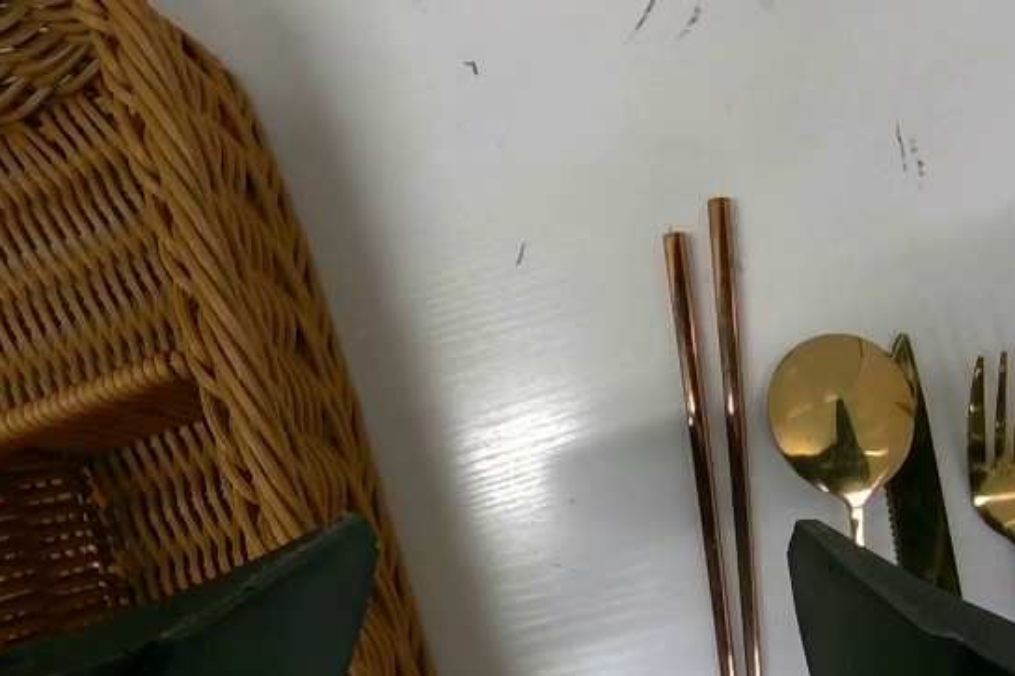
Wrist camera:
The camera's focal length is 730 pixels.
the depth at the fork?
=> 21 cm
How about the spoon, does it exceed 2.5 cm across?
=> yes
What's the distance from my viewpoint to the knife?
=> 21 cm
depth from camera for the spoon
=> 21 cm
